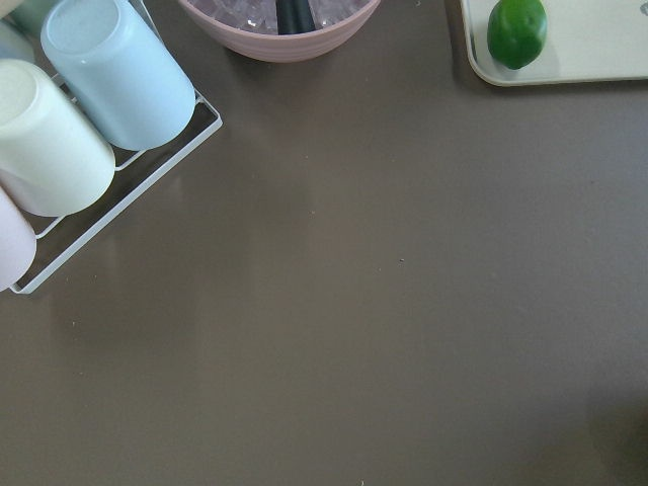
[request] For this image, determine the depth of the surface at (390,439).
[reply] Approximately 0.398m
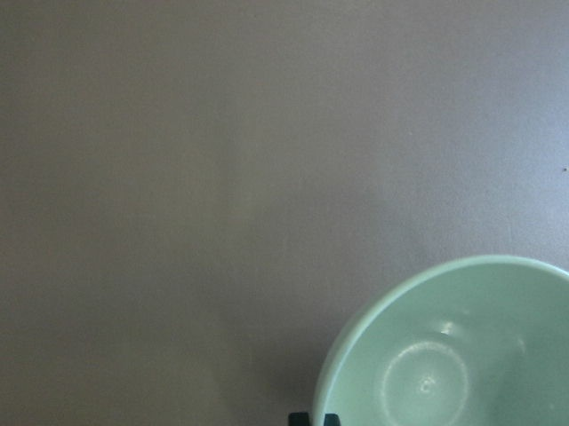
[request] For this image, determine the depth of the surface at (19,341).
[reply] Approximately 0.172m
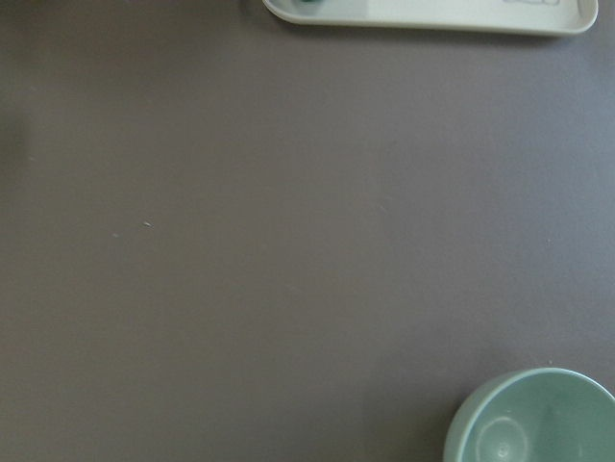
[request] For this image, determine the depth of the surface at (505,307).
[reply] Approximately 0.354m
